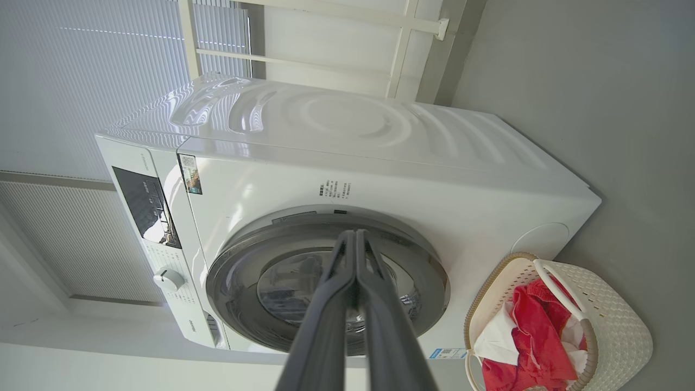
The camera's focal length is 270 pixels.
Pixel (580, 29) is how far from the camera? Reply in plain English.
Measured from the camera, pixel (580, 29) is 19.8 inches away.
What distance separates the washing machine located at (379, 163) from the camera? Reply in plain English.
From where the picture was taken, the washing machine located at (379, 163) is about 16.9 inches away.
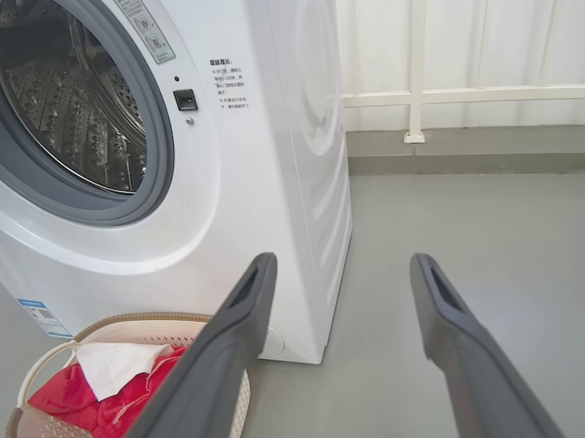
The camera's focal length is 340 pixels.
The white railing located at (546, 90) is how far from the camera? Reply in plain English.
Measured from the camera, the white railing located at (546, 90) is 41.0 inches away.
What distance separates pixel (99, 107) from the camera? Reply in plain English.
From where the picture was taken, pixel (99, 107) is about 30.2 inches away.
